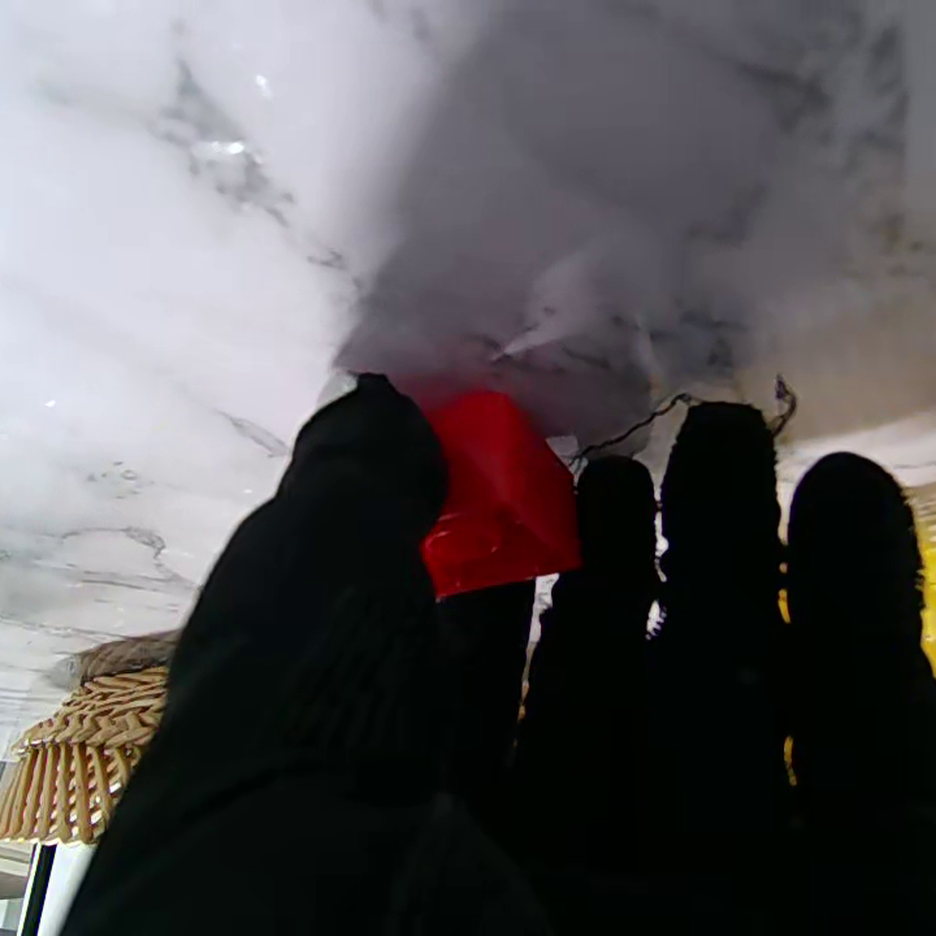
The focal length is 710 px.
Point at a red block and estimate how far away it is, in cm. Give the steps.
Location: (505, 534)
Edges: (471, 393), (511, 581)
Size in pixels = sqrt((511 - 471)**2 + (581 - 393)**2) = 192 px
Actual size ~ 3.3 cm
Depth = focal length * actual size / size in pixels = 710 * 3.3 / 192 = 12.2 cm
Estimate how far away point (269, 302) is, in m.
0.10
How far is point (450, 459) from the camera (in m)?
0.11
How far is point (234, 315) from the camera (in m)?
0.10
